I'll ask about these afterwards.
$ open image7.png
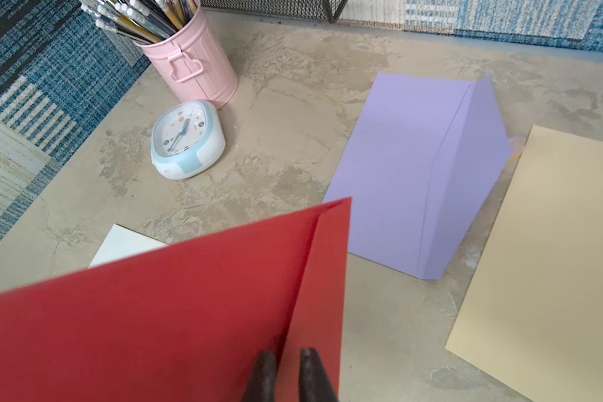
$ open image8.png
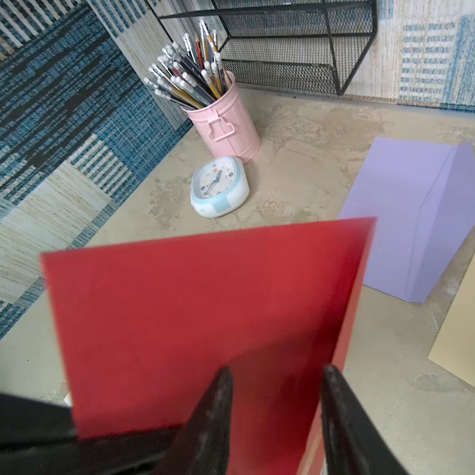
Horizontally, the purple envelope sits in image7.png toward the right.
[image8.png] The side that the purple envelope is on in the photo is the right.
